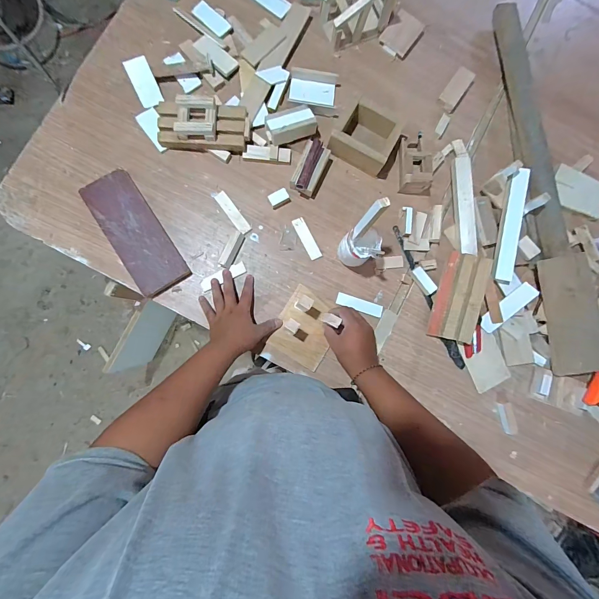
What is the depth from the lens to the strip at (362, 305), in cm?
62.7
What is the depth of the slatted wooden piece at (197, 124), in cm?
60.2
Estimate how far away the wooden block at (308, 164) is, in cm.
61.8
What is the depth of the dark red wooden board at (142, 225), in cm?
58.6
